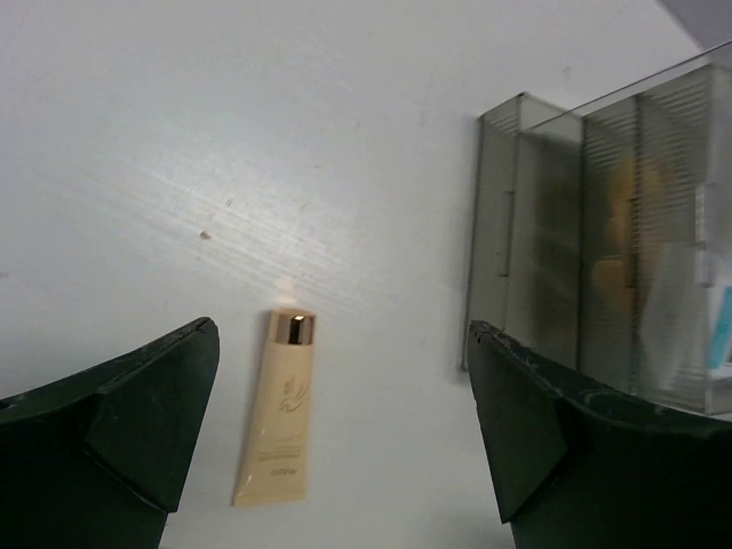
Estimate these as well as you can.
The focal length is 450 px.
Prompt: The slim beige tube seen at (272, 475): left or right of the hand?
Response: left

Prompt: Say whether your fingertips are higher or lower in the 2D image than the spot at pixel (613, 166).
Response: lower

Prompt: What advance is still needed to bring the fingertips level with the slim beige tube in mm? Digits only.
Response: 12

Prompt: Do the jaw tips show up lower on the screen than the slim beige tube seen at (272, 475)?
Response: no

